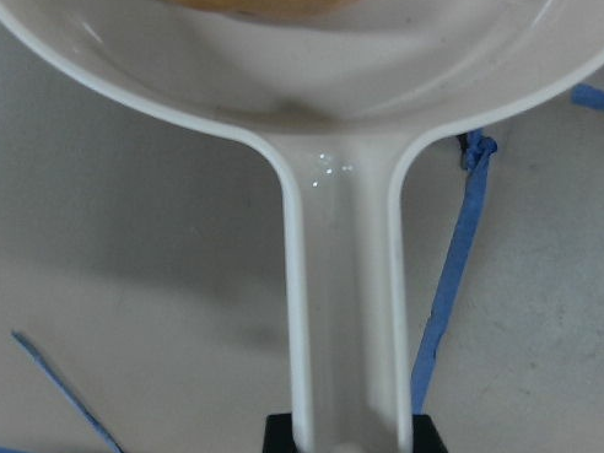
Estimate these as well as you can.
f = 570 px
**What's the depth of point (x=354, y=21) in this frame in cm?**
Looks like 19.9 cm.

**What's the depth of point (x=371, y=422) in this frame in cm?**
Looks like 13.8 cm.

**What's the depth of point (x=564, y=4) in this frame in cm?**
Looks like 18.3 cm.

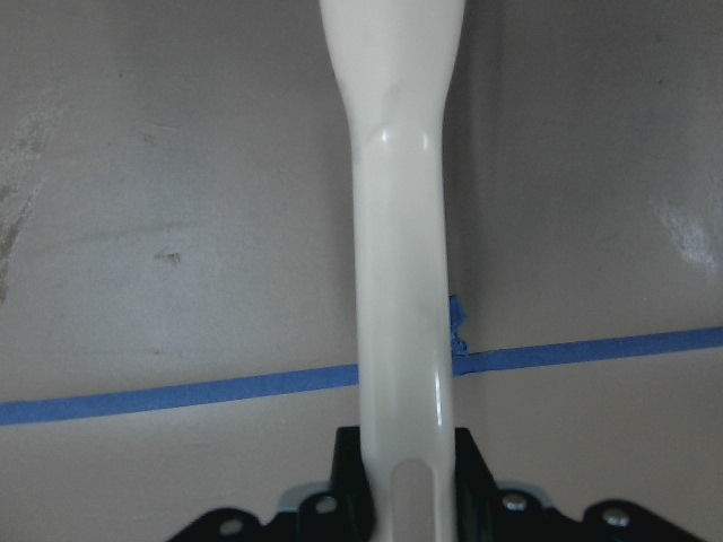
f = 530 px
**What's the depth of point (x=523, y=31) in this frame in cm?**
Looks like 19.5 cm.

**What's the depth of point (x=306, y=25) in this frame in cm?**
Looks like 18.8 cm.

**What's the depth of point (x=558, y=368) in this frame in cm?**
Looks like 23.4 cm.

